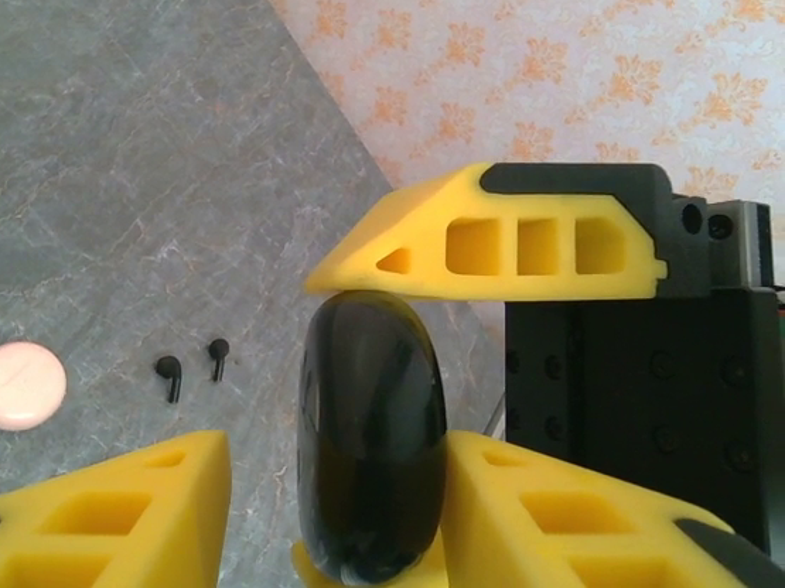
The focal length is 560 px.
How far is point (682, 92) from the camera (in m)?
0.565
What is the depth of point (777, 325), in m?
0.108
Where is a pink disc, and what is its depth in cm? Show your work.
Pixel: (16, 386)
Edges: (17, 342), (17, 430)
Apparent span = 430 − 342 = 88 px
Actual span ≈ 4.8 cm
Depth = focal length × actual span ÷ apparent span = 560 × 4.8 ÷ 88 = 30.5 cm
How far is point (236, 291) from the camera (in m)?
0.465
